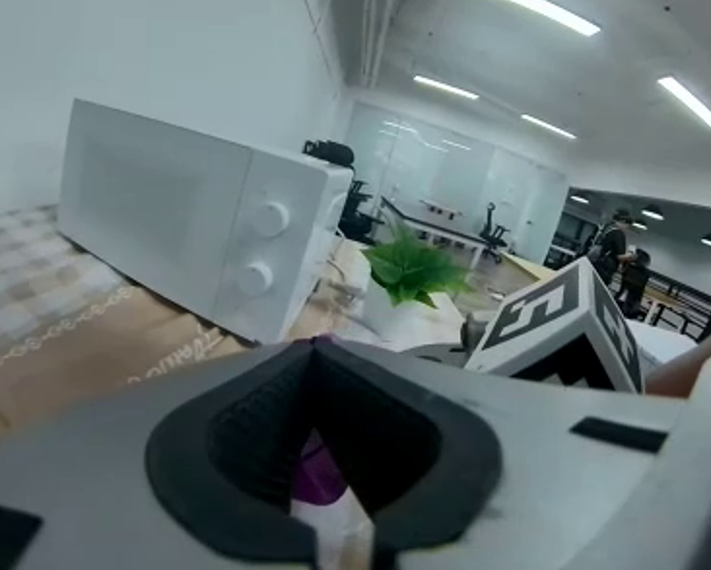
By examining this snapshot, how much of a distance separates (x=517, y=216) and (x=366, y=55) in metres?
4.144

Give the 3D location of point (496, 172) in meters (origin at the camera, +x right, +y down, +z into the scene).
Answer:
(2.752, -1.997, 5.159)

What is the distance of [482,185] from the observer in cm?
523.7

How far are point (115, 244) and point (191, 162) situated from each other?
198mm

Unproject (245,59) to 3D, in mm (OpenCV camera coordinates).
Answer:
(-557, -1167, 1159)

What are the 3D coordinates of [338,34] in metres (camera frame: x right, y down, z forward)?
(-0.094, -2.953, 2.674)

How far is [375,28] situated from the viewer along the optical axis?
8.650 feet

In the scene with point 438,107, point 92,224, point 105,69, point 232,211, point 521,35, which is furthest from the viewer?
point 438,107

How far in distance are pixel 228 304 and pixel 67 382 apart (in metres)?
0.205

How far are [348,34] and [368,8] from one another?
1.042 metres

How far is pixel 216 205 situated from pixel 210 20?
1.090 metres

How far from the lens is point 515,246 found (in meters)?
5.660

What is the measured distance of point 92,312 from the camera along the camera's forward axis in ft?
0.981

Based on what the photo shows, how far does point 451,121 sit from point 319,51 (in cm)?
337.4

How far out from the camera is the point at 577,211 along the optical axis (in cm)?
536.0

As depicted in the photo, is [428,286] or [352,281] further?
[352,281]

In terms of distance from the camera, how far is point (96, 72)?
0.442m

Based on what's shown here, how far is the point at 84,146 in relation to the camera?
300 mm

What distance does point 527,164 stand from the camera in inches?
201.54

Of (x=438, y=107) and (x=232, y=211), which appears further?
(x=438, y=107)

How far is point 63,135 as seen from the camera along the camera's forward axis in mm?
447

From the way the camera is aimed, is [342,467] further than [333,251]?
No

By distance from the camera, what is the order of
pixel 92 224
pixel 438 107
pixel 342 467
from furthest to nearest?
pixel 438 107 > pixel 92 224 > pixel 342 467
